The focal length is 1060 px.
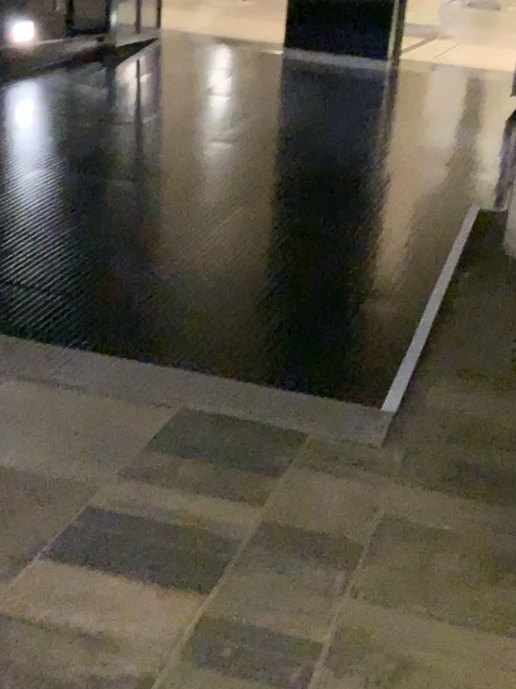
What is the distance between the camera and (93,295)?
433 cm

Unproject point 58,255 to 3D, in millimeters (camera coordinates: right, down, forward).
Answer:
(-860, -384, 4625)

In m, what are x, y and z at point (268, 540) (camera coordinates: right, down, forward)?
(0.03, 0.51, 2.79)

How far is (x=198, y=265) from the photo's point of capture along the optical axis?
4683mm

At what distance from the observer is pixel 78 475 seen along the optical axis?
9.95ft

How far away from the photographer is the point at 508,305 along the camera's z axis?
469 centimetres

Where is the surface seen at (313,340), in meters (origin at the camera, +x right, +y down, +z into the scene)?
(0.22, -0.02, 4.14)

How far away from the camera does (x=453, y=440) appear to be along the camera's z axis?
3.45 meters

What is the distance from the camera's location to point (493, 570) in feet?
8.99

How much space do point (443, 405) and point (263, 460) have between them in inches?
31.5

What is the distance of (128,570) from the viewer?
2.61m

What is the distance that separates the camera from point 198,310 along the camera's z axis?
4289 millimetres

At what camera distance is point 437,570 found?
2718mm
